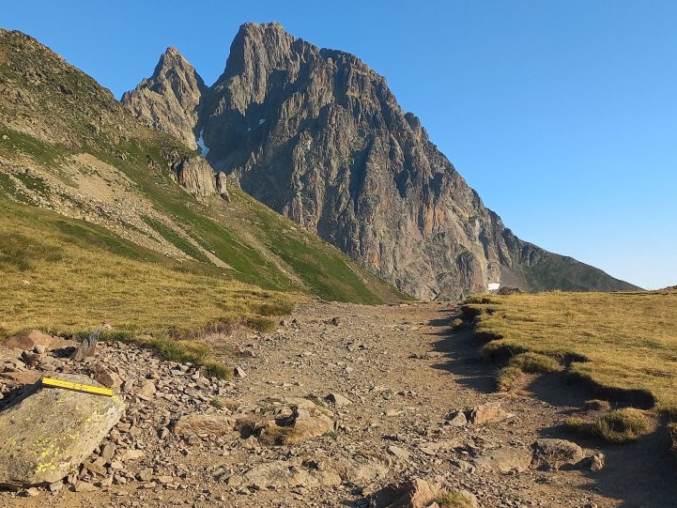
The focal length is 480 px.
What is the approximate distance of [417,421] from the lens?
52.7 ft

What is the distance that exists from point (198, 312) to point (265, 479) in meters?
19.0

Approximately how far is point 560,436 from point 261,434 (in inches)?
361

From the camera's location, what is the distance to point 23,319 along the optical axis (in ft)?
67.7

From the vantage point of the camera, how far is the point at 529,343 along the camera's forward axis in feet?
83.9

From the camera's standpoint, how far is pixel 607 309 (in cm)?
4148

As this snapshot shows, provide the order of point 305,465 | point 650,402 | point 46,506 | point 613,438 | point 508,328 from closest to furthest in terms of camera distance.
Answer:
point 46,506 < point 305,465 < point 613,438 < point 650,402 < point 508,328

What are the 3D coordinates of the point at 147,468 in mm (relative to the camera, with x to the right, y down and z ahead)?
(-4315, 4843, 10302)

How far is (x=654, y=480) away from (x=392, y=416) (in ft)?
21.6

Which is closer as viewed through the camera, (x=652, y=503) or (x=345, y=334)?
(x=652, y=503)

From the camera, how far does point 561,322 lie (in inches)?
1316

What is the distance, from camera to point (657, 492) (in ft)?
40.3

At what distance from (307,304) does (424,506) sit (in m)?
30.9

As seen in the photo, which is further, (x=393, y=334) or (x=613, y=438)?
(x=393, y=334)

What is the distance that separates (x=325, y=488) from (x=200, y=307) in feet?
69.4

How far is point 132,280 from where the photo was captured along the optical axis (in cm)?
3681

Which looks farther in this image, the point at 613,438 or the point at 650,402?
the point at 650,402

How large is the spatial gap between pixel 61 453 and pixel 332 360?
15.0 metres

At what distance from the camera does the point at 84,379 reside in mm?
11317

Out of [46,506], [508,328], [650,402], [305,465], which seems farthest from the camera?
[508,328]

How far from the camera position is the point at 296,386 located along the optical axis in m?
18.1

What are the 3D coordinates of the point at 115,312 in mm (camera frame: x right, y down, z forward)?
(-12756, 3354, 25840)

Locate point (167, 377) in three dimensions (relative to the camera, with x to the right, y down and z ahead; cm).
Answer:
(-569, 412, 1523)
